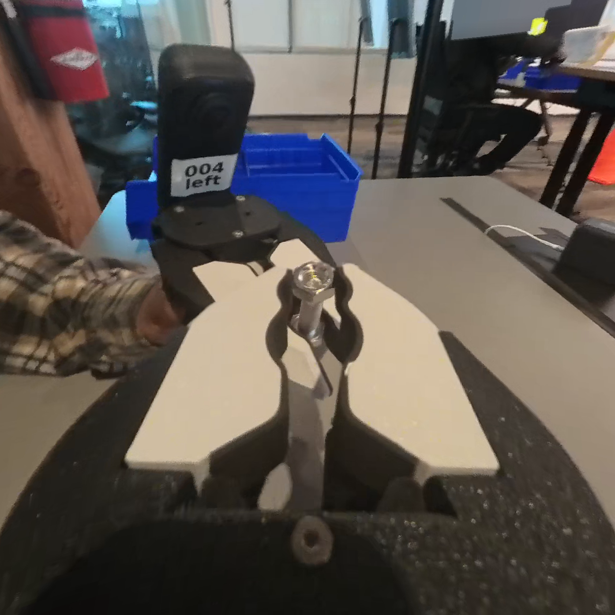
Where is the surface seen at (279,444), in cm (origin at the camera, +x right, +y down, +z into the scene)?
(-0.6, 2.8, 7.3)

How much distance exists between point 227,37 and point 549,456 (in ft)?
16.658

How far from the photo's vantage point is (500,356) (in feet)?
1.109

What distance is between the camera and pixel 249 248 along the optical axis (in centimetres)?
21.1

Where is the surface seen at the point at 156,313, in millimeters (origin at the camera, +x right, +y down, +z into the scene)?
(-99, 3, 234)

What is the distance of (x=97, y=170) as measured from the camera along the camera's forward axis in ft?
6.943

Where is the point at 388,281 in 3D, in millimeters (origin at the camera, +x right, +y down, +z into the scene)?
(100, -33, 435)

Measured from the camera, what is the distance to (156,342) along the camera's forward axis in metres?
0.249

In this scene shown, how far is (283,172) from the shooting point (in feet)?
2.018

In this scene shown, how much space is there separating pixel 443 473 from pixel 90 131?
8.511 ft

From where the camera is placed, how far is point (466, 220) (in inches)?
22.67

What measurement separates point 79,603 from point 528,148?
4869 millimetres

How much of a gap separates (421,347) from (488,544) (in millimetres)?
45

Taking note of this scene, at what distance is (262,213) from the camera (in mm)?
224

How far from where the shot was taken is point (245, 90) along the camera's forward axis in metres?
0.176

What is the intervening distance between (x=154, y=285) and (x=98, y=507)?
0.215m

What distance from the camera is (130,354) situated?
11.21 inches

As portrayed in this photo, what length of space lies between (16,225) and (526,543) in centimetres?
44.1
